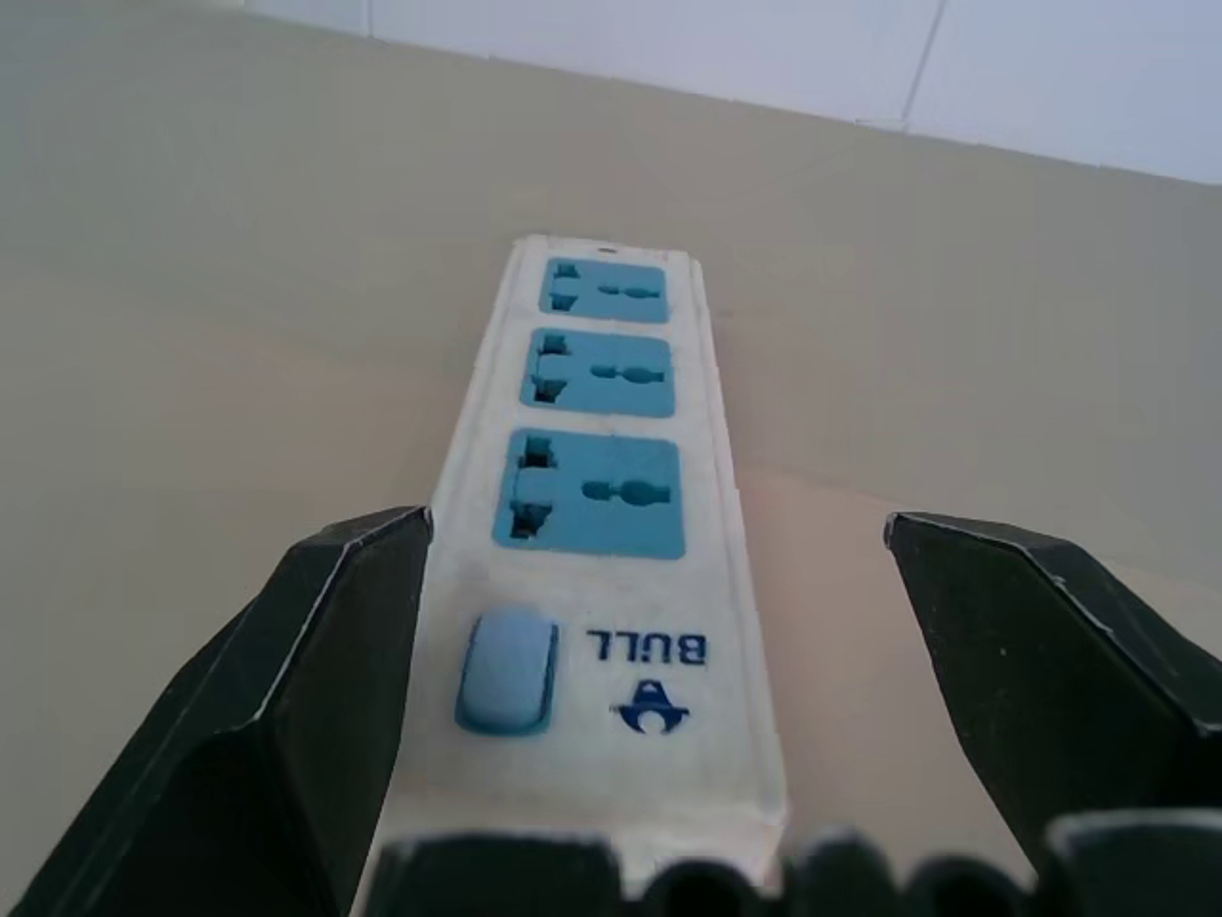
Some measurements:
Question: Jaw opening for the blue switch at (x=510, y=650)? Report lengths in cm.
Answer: 1.3

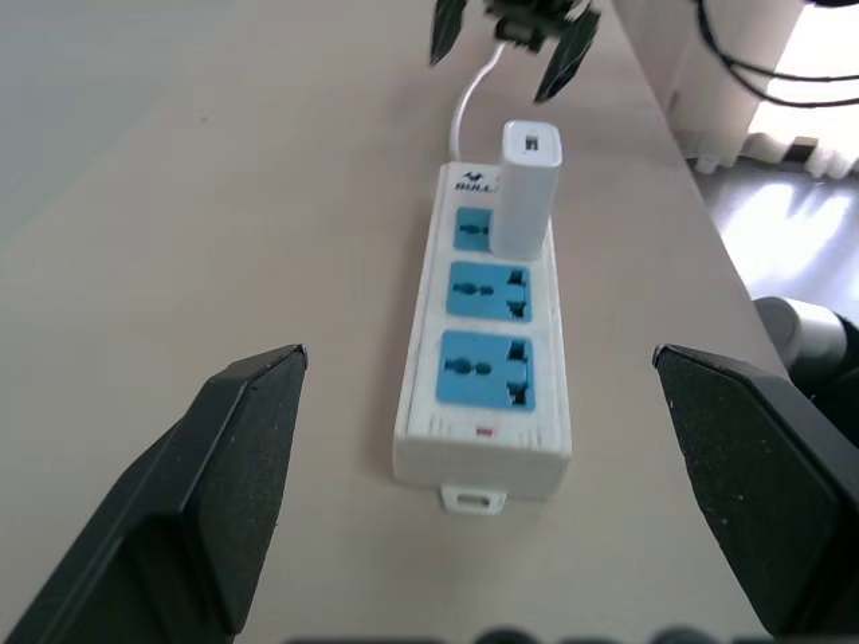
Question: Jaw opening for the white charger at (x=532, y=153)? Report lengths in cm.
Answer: 2.1

